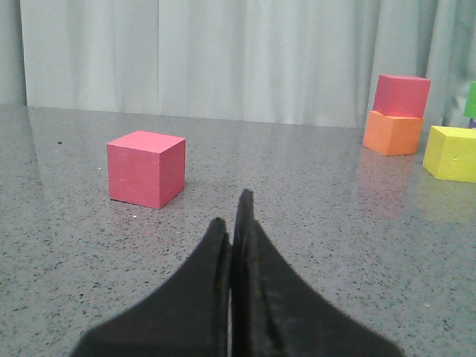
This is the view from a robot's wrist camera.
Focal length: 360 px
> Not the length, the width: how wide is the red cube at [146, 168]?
8.0 centimetres, roughly.
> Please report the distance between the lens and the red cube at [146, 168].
The red cube at [146, 168] sits about 35.8 centimetres away.
